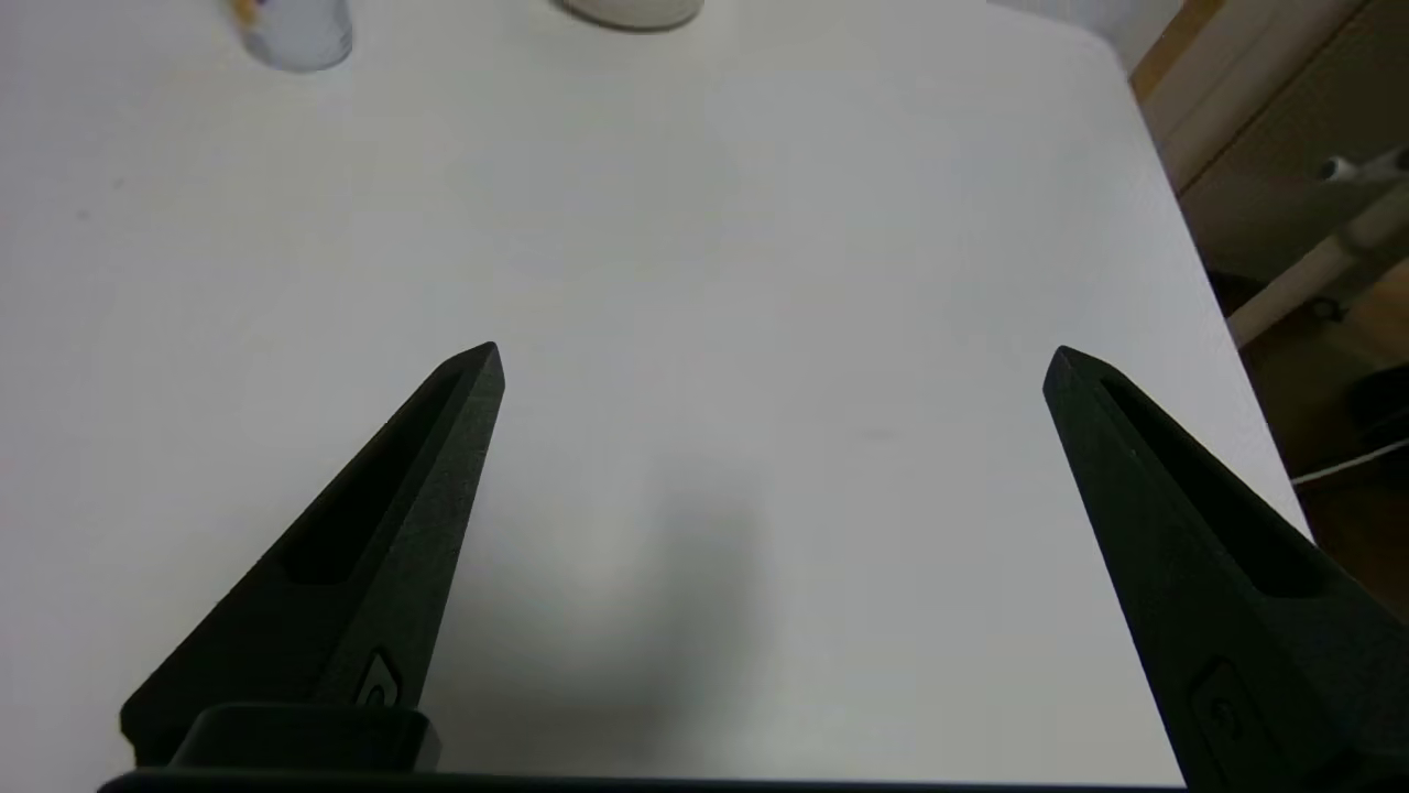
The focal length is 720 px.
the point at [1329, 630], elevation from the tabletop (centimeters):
18.4
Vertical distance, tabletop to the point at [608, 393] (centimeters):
0.0
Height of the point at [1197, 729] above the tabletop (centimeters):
16.5
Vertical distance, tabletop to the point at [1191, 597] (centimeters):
17.3
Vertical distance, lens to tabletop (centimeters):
24.3
